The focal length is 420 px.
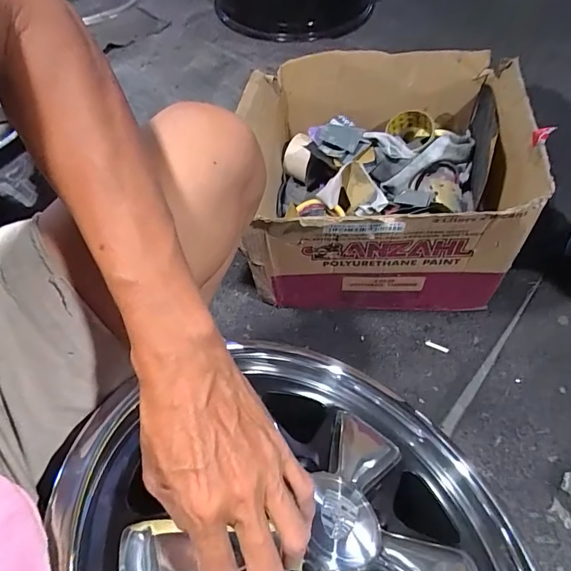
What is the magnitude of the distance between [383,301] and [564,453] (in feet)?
1.081

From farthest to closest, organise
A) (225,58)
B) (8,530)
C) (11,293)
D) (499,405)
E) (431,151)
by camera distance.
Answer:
(225,58) → (431,151) → (499,405) → (11,293) → (8,530)

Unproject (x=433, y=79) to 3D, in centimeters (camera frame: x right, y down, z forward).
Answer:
(26.4, -36.8, 75.1)

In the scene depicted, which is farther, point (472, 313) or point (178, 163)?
point (472, 313)

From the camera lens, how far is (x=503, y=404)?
0.631 meters

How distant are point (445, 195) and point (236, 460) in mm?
596

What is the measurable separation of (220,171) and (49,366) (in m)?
0.195

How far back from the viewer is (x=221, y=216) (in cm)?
34.4

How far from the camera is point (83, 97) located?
0.249m

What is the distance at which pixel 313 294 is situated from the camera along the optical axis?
68.3 centimetres

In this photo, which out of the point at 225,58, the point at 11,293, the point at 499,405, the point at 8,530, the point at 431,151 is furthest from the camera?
the point at 225,58

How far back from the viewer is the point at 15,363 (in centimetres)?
31.2

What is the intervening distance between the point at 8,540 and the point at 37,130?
23.2 cm

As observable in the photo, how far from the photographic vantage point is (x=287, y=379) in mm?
498

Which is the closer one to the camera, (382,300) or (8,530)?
(8,530)

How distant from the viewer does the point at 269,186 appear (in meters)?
0.813

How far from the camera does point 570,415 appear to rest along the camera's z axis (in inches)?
24.54

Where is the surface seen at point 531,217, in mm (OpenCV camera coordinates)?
(307, -85, 525)

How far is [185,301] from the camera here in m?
0.264

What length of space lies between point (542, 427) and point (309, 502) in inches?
19.52

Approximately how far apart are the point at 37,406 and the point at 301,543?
219mm

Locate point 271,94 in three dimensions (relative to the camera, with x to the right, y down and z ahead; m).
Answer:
(-0.024, -0.332, 0.728)

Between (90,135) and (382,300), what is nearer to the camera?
(90,135)
